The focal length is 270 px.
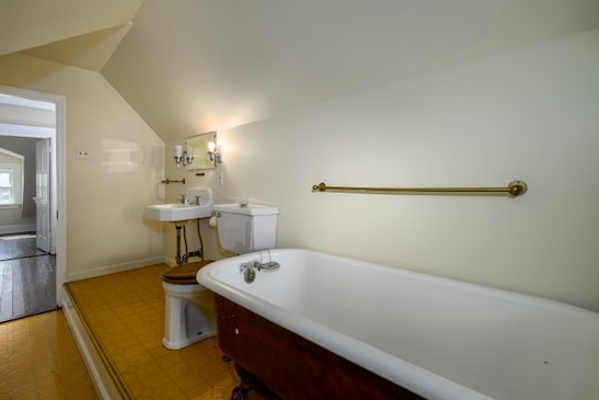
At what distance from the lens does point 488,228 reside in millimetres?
1237

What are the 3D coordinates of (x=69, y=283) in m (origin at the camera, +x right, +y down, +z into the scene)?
(-2.27, 0.82, 2.57)

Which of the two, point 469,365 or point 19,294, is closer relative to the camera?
point 469,365

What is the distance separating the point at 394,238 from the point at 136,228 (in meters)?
2.92

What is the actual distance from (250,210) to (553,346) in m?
1.58

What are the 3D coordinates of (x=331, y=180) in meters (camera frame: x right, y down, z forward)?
(0.20, -0.13, 1.76)

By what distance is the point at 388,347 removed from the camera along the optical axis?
1.40m

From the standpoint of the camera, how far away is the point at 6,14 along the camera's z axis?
114cm

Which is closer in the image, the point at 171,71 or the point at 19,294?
the point at 171,71

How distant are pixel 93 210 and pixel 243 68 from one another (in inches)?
89.5

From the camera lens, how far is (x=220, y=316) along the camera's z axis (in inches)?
51.6

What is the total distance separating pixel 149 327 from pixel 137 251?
150 cm

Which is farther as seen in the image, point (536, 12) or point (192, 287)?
point (192, 287)

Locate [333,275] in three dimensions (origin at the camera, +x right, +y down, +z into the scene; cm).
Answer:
(20, 44, 163)

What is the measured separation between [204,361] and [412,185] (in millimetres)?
1557

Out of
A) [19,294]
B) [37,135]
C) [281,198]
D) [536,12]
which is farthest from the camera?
[37,135]

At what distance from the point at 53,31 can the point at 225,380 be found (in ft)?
7.40

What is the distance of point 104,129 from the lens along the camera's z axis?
2.75 meters

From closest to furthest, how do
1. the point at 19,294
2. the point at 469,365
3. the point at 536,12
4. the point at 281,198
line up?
the point at 536,12, the point at 469,365, the point at 281,198, the point at 19,294

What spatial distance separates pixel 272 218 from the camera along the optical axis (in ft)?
6.64

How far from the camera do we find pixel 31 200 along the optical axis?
6.13 meters

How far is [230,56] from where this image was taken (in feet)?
5.79

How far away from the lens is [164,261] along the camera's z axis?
334 centimetres
